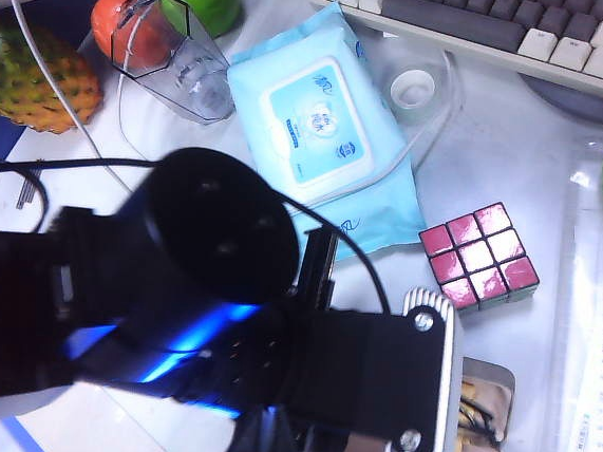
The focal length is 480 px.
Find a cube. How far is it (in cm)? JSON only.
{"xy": [477, 256], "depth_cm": 31.0}
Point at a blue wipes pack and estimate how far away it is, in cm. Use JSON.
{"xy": [322, 120], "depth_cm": 39.2}
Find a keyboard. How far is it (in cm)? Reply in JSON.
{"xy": [517, 20], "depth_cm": 36.1}
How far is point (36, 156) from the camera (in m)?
0.556
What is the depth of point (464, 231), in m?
0.317
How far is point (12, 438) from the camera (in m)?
0.470
